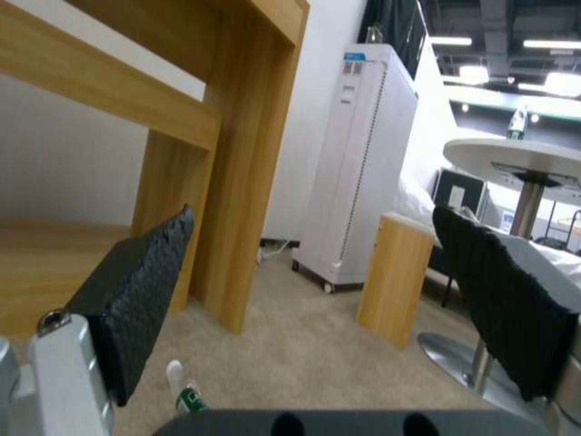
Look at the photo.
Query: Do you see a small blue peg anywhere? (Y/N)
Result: N.
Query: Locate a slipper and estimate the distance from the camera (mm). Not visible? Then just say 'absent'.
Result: absent
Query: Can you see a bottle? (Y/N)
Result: Y.
